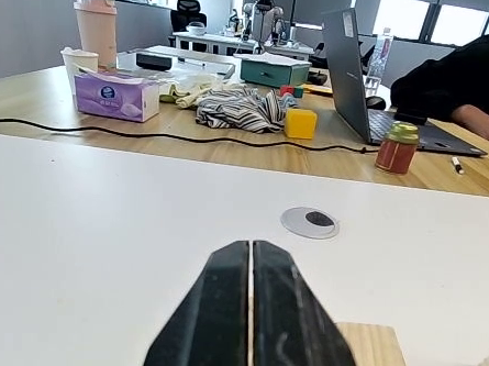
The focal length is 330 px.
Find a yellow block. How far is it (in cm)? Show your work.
Position in the image: (300, 123)
Opposite edges: (285, 122), (314, 125)
Span in pixels = sqrt((314 - 285)^2 + (125 - 122)^2) = 29 px
Actual span ≈ 5.6 cm
Depth = focal length * actual span / span in pixels = 330 * 5.6 / 29 = 63.7 cm
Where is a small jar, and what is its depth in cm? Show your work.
Position in the image: (400, 143)
Opposite edges: (388, 172), (408, 123)
Span in pixels = sqrt((408 - 388)^2 + (172 - 123)^2) = 53 px
Actual span ≈ 7.7 cm
Depth = focal length * actual span / span in pixels = 330 * 7.7 / 53 = 47.9 cm
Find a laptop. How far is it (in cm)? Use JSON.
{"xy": [360, 123], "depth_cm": 68.1}
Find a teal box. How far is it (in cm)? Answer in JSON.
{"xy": [266, 74], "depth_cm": 109.4}
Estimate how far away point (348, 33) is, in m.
0.656
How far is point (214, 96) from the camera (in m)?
0.673
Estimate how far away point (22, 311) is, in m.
0.201
